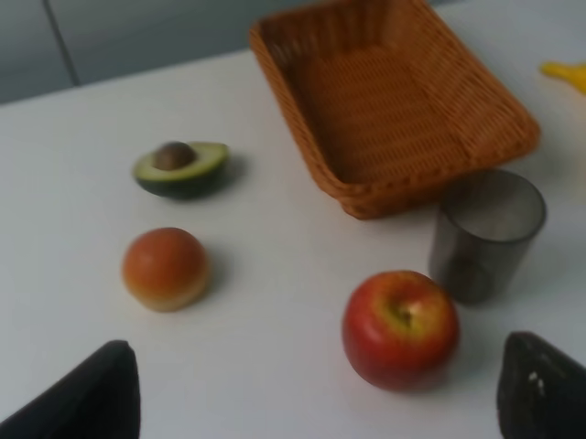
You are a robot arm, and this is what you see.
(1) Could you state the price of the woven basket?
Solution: The price of the basket cannot be determined from the photograph.
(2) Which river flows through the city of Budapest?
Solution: The Danube
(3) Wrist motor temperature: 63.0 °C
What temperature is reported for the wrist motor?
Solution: The reported wrist motor temperature is 63.0 °C.
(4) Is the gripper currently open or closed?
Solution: The gripper is open.
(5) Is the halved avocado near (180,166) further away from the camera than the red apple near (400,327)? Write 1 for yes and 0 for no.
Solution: 1
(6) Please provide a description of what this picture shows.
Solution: The picture shows a white surface holding a brown woven basket, a grey cup, a halved avocado and two round reddish fruits, with dark gripper fingers visible at the lower edges.
